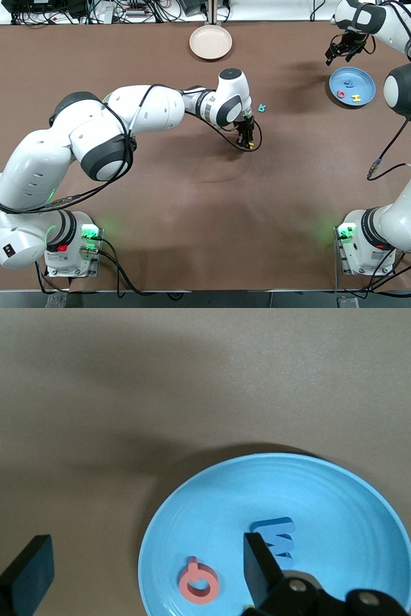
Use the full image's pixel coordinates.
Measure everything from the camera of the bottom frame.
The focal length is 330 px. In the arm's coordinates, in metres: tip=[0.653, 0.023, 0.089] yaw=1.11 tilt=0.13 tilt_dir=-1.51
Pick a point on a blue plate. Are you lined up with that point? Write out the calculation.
Blue plate: pixel (352, 495)
Spot straight below the gripper: (168, 474)
Gap right in the picture ≈ 0.135 m
Gap up in the picture ≈ -0.008 m
Picture right, in the arm's axes = (cos(yaw), sin(yaw)) = (cos(1.11), sin(1.11)) = (0.445, 0.896)
Picture up, in the arm's axes = (-sin(yaw), cos(yaw)) = (-0.896, 0.445)
Move = gap right × picture right + gap up × picture up = 0.135 × (0.445, 0.896) + (-0.008) × (-0.896, 0.445) = (0.067, 0.117) m
New position = tip + move = (0.653, 0.023) + (0.067, 0.117) = (0.720, 0.140) m
Length of the move = √(0.067² + 0.117²) = 0.135 m
Lined up (within 0.02 m)? 0.135 ≥ 0.02, so no
